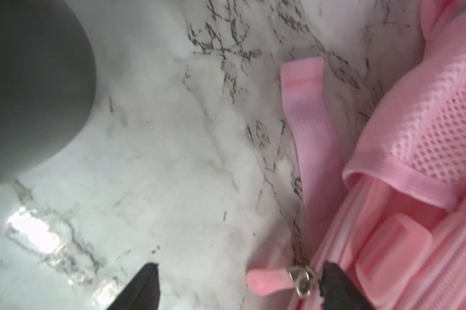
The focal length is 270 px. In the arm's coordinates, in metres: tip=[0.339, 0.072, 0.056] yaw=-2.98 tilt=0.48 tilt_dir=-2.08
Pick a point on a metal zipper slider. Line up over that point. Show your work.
Metal zipper slider: at (300, 280)
Where the gripper would land: (204, 216)
Offset right in the image ~ 0.040 m
Offset up in the image ~ -0.023 m
Image right, in the arm's axes = (cos(yaw), sin(yaw)) = (cos(-2.98), sin(-2.98)) = (-0.987, -0.161)
Image up, in the arm's axes = (-sin(yaw), cos(yaw)) = (0.161, -0.987)
Move = offset right * image right + offset up * image up = 0.040 * (-0.987, -0.161) + (-0.023) * (0.161, -0.987) = (-0.043, 0.016) m
Goal = tip + move = (0.339, 0.072) + (-0.043, 0.016) = (0.296, 0.088) m
Length of the move = sqrt((-0.043)**2 + 0.016**2) = 0.046 m
Lined up before moving (within 0.02 m)? 0.046 >= 0.02, so no
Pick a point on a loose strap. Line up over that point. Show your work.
Loose strap: at (312, 128)
Where the gripper would land: (204, 216)
Offset right in the image ~ 0.061 m
Offset up in the image ~ 0.041 m
Image right, in the arm's axes = (cos(yaw), sin(yaw)) = (cos(-2.98), sin(-2.98)) = (-0.987, -0.161)
Image up, in the arm's axes = (-sin(yaw), cos(yaw)) = (0.161, -0.987)
Move = offset right * image right + offset up * image up = 0.061 * (-0.987, -0.161) + 0.041 * (0.161, -0.987) = (-0.054, -0.050) m
Goal = tip + move = (0.339, 0.072) + (-0.054, -0.050) = (0.285, 0.022) m
Length of the move = sqrt((-0.054)**2 + (-0.050)**2) = 0.074 m
Lined up before moving (within 0.02 m)? 0.074 >= 0.02, so no
